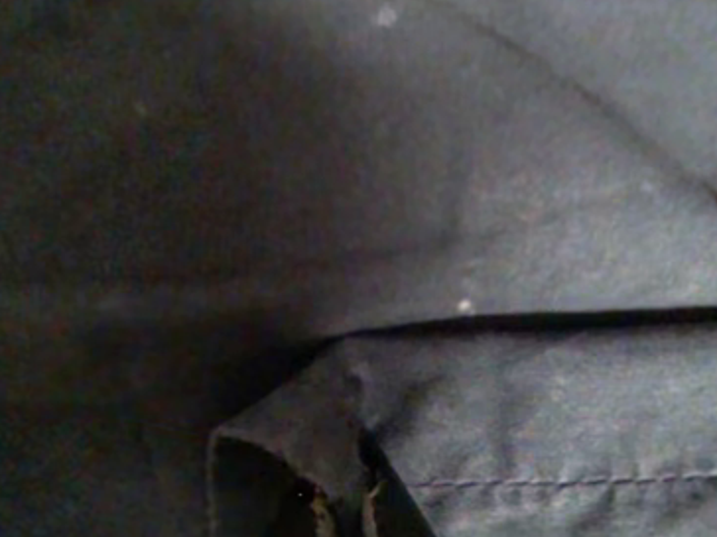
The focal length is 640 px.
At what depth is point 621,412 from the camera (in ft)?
0.37

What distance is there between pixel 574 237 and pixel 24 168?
8.3cm

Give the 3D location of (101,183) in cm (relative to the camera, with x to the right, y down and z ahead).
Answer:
(-3.4, -1.1, 8.5)

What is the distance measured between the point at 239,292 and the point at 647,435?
7.8 centimetres

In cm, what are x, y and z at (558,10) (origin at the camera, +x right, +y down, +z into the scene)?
(3.2, -4.1, 10.1)

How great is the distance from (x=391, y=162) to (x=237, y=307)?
0.03 m

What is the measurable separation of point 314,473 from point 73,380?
3.5cm

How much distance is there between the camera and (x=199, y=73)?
87 mm

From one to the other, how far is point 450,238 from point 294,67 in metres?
0.04

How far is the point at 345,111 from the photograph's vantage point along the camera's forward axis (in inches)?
3.68

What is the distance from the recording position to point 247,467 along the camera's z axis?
0.305ft

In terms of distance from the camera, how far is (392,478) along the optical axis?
0.09 meters

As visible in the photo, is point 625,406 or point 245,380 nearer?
point 245,380

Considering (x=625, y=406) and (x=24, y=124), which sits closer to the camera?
(x=24, y=124)

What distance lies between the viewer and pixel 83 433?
0.283 feet

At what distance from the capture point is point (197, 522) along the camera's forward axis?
93mm

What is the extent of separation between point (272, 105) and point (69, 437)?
0.05 m

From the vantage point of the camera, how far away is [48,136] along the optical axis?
83mm

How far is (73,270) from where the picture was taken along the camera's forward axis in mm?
84

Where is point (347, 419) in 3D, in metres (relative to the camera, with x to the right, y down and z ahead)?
(-0.002, 0.023, 0.096)

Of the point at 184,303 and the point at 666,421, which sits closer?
the point at 184,303
